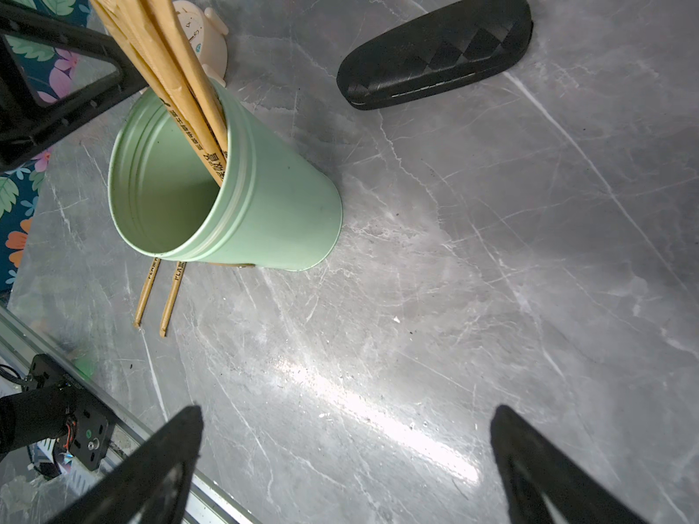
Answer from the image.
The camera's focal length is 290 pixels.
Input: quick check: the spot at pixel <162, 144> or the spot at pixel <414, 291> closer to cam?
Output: The spot at pixel <162, 144>.
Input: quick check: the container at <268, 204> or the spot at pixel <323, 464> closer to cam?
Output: The container at <268, 204>.
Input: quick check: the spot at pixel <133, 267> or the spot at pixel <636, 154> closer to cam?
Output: The spot at pixel <636, 154>.
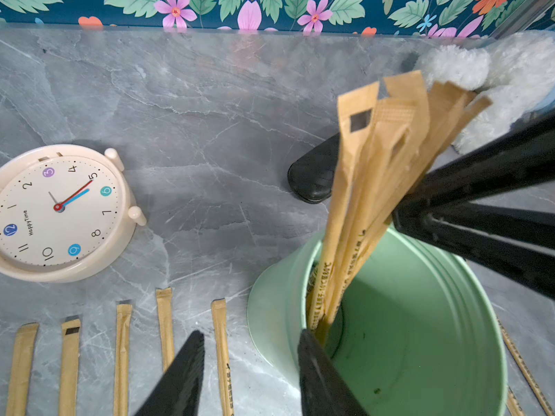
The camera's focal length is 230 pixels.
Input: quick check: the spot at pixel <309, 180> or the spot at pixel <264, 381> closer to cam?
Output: The spot at pixel <264, 381>.
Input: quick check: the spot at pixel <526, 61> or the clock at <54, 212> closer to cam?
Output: The clock at <54, 212>.
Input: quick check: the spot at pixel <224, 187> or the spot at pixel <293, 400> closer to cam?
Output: The spot at pixel <293, 400>.
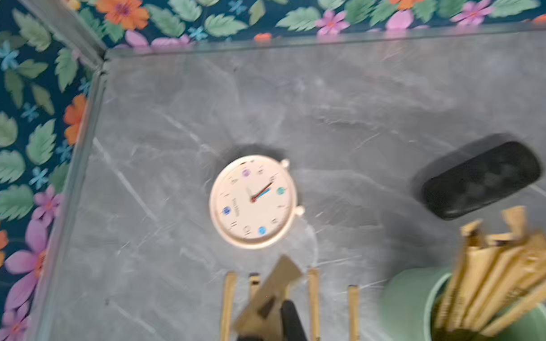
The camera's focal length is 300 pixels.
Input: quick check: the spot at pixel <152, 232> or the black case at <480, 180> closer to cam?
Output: The black case at <480, 180>.
